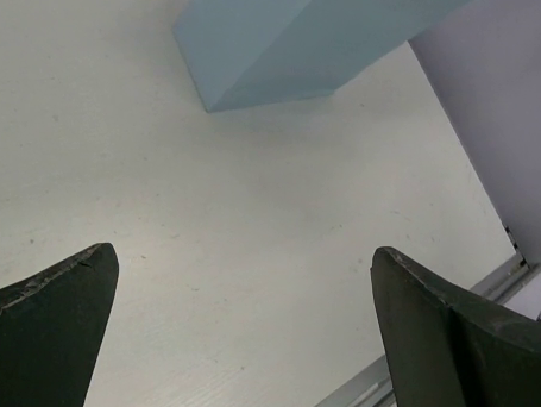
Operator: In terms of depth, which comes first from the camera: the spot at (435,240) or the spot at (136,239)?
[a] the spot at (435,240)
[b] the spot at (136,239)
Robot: [b] the spot at (136,239)
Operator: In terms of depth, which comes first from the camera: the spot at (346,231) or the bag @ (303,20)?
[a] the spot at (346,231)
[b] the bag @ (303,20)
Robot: [b] the bag @ (303,20)
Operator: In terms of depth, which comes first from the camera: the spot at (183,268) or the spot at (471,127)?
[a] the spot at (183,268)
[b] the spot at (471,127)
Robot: [a] the spot at (183,268)
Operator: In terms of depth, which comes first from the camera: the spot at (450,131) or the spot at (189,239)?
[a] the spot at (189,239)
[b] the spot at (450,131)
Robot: [a] the spot at (189,239)
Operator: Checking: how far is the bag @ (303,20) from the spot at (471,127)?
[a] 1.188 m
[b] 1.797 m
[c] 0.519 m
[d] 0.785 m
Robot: [c] 0.519 m
